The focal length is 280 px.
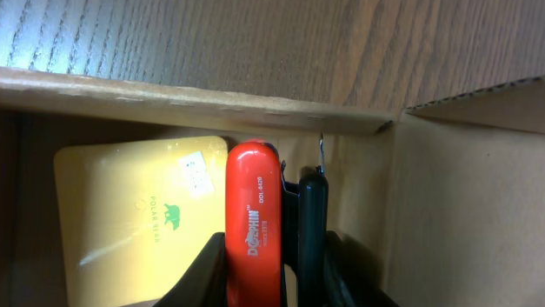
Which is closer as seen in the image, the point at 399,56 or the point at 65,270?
the point at 65,270

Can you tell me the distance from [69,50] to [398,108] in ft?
0.629

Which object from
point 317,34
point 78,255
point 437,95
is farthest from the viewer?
point 437,95

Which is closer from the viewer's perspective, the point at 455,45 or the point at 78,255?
the point at 78,255

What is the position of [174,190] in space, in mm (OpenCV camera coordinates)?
(-50, 19, 142)

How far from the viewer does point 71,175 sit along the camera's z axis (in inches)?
5.33

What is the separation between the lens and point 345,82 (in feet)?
0.578

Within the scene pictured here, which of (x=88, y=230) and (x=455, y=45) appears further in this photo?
(x=455, y=45)

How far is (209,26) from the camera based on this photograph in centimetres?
15.4

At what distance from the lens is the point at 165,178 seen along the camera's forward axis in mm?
141

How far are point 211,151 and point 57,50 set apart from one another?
0.296ft

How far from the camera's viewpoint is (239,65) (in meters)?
0.159

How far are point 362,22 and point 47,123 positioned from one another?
0.185 meters

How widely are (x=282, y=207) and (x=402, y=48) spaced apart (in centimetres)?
16.0

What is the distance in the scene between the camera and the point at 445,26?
0.632 ft

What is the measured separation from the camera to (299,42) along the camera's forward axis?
0.549 ft

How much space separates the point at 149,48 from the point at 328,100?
4.13 inches

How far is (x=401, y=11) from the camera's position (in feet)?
0.601

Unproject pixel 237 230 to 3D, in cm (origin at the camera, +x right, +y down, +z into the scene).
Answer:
(-0.9, 2.0, 7.4)

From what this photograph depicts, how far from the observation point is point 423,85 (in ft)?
0.625

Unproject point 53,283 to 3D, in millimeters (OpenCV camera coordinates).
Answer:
(-110, 66, 140)

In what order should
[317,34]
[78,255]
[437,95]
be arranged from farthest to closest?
1. [437,95]
2. [317,34]
3. [78,255]

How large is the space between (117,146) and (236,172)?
94 millimetres
